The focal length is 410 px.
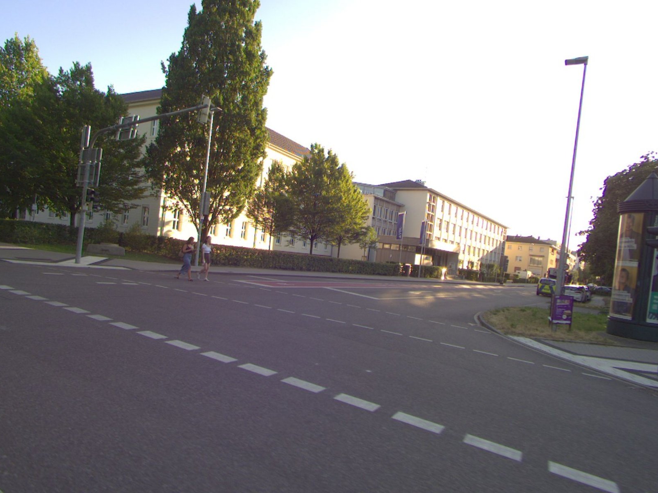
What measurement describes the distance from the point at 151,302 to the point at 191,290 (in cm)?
305

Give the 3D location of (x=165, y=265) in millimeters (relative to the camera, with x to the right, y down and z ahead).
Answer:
(-8579, 949, 20988)

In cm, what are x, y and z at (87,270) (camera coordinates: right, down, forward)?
(-921, 88, 1518)

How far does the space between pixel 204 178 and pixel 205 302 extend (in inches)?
702

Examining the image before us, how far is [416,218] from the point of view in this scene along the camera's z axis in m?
68.8

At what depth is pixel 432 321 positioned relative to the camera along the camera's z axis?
1332 cm

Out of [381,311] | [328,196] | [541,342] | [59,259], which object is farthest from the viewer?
[328,196]

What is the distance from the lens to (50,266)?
15123mm

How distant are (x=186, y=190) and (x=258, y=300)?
52.2ft

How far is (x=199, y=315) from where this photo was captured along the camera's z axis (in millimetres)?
8362

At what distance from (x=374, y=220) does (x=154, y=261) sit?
46459 millimetres

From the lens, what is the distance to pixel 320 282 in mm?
23704

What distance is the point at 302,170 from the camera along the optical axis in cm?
3832

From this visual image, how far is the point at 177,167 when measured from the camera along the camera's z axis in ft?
84.2

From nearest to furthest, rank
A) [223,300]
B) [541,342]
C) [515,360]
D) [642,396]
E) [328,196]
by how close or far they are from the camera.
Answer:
[642,396] < [515,360] < [223,300] < [541,342] < [328,196]

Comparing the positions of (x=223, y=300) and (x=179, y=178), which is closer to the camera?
(x=223, y=300)

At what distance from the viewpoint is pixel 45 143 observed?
23.3m

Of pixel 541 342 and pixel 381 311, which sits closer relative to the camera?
pixel 541 342

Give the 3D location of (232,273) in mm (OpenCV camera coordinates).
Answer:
(-5271, 1443, 21840)

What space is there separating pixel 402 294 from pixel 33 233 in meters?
20.2

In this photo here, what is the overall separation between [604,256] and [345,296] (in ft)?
68.3

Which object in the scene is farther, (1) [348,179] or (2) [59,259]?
(1) [348,179]

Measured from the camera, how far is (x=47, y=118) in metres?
23.0
